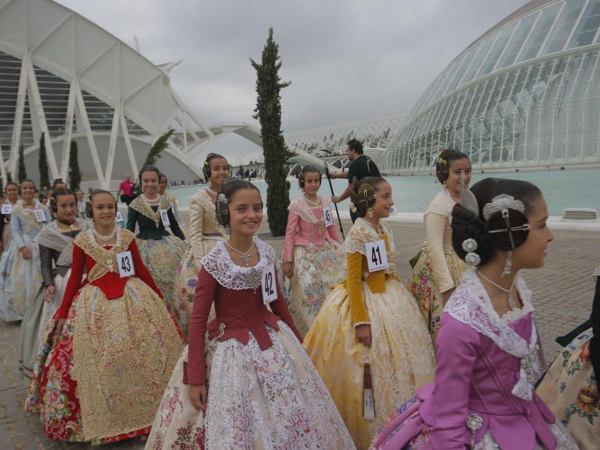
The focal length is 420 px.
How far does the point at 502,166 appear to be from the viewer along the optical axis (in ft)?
88.8

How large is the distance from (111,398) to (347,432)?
6.18 ft

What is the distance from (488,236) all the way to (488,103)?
100ft

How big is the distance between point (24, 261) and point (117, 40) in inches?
2111

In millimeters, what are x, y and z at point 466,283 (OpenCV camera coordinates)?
(626, 221, 1588)

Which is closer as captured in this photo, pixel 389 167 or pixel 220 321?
pixel 220 321

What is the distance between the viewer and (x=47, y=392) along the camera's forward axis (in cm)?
322

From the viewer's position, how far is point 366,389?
2728 mm

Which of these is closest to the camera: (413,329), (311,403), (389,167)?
(311,403)

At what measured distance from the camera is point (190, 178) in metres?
63.7

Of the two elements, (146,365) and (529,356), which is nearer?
(529,356)

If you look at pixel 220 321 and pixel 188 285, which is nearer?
pixel 220 321

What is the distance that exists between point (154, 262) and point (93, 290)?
6.06ft

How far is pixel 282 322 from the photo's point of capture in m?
2.59

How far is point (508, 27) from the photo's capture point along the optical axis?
1244 inches

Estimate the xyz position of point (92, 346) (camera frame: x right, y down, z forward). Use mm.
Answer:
(-1607, 941, 3266)

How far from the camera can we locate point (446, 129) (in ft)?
100

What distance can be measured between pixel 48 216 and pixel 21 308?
1458mm

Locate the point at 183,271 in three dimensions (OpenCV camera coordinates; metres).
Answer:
(-1.31, 0.53, 4.74)

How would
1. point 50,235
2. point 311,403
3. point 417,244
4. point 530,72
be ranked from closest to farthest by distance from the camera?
point 311,403 < point 50,235 < point 417,244 < point 530,72

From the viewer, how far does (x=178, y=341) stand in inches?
143

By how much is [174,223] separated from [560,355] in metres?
4.76

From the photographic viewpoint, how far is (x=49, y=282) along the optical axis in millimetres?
4031
